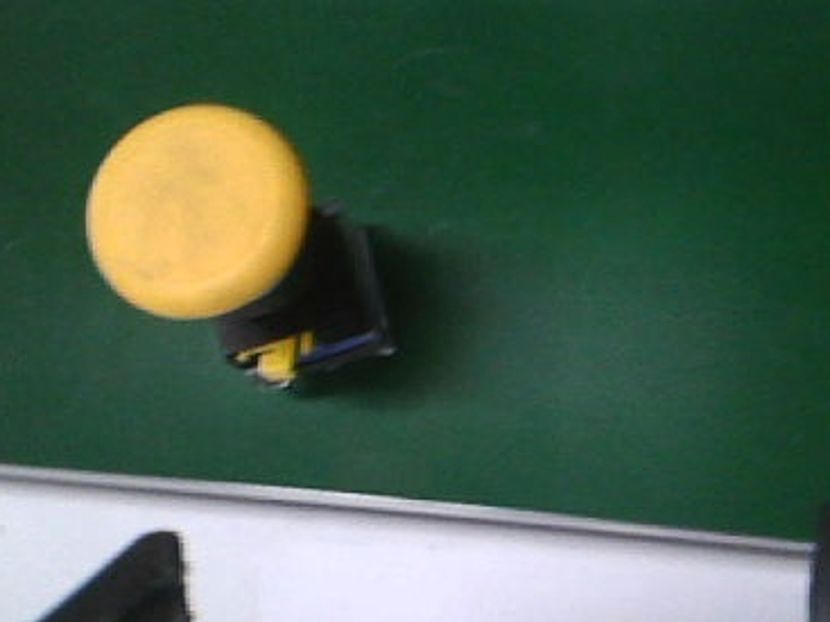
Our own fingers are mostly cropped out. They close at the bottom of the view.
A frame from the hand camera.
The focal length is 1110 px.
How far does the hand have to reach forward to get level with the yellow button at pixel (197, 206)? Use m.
approximately 0.079 m
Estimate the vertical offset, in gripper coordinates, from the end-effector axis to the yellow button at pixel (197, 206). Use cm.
up: 2.1 cm
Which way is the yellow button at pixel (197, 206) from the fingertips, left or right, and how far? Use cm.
left: 5.2 cm
